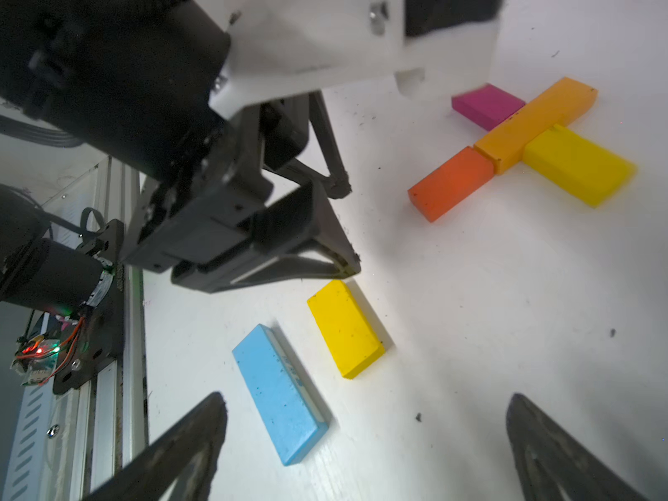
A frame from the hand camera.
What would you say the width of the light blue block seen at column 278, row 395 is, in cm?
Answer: 3.3 centimeters
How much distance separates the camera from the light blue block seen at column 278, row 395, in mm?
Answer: 184 millimeters
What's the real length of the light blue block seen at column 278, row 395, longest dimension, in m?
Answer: 0.086 meters
